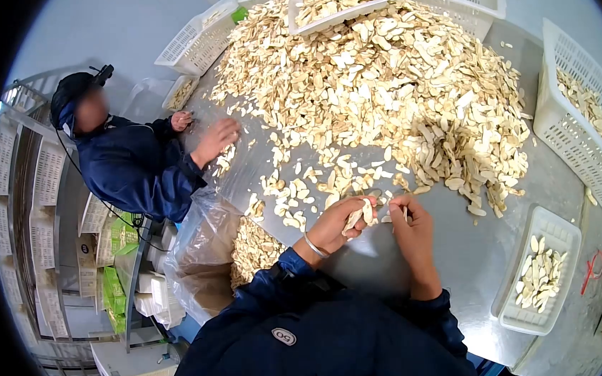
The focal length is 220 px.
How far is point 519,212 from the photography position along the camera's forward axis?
0.288 metres

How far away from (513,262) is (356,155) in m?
0.442

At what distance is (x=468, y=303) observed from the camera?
11.64 inches

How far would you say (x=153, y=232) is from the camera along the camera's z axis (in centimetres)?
166.1

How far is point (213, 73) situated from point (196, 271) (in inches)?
36.64

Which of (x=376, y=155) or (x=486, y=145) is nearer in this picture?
(x=486, y=145)

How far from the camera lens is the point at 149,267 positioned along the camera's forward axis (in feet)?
4.723

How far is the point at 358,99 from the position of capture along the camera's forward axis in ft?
1.429

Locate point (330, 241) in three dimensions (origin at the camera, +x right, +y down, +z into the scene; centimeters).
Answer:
(5.0, 9.2, 36.5)

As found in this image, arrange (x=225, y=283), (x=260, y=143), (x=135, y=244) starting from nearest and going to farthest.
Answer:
(x=260, y=143), (x=225, y=283), (x=135, y=244)

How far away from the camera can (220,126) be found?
644 mm

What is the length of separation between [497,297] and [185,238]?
970 mm

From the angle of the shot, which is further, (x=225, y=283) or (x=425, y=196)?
(x=225, y=283)

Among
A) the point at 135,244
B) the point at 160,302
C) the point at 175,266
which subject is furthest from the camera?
the point at 160,302

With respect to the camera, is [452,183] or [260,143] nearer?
[452,183]

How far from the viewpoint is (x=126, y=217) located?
1.041 meters

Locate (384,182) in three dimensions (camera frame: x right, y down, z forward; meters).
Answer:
(0.176, -0.012, 0.437)

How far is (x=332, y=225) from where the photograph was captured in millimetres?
353

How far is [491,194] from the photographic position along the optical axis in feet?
1.044

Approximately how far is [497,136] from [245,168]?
2.107 feet

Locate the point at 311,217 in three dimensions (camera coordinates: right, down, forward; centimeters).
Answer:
(2.3, 6.6, 48.4)

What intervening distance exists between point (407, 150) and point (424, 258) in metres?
0.226

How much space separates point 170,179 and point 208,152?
0.489ft
